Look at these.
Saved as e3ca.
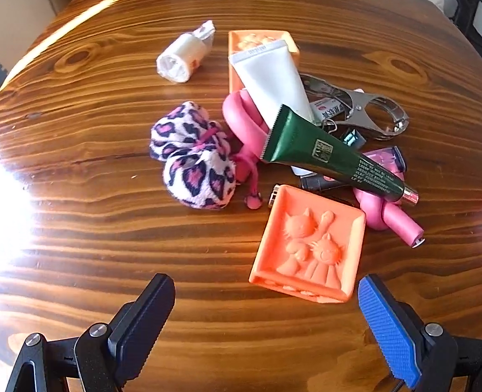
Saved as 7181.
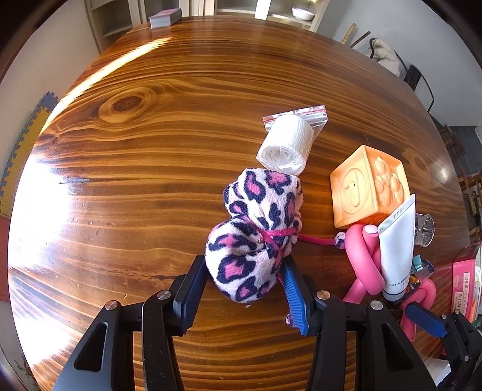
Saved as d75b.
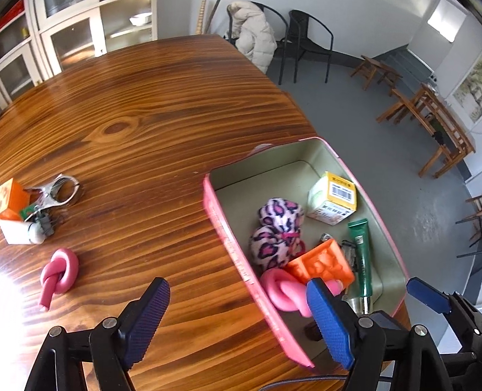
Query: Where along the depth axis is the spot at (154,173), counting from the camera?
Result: 10.3 inches.
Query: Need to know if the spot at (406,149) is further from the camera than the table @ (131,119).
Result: Yep.
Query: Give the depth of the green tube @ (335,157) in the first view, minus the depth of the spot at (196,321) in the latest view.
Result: -2.3 inches.
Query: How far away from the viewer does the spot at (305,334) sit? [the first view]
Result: 6.0 inches.
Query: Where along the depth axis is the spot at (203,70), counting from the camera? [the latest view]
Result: 16.2 inches.
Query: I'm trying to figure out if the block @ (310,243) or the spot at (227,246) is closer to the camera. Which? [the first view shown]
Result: The block @ (310,243).
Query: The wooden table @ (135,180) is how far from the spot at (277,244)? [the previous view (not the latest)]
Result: 4.8 inches.
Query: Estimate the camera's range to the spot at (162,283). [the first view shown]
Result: 4.1 inches.
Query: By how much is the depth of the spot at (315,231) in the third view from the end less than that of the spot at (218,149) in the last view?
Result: 6.6 inches.
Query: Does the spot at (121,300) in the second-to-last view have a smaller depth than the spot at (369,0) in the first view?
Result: Yep.
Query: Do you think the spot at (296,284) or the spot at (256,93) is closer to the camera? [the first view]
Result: The spot at (296,284).
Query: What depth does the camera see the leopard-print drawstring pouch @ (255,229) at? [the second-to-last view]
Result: 4.0 inches.
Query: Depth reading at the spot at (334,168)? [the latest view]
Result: 10.5 inches.
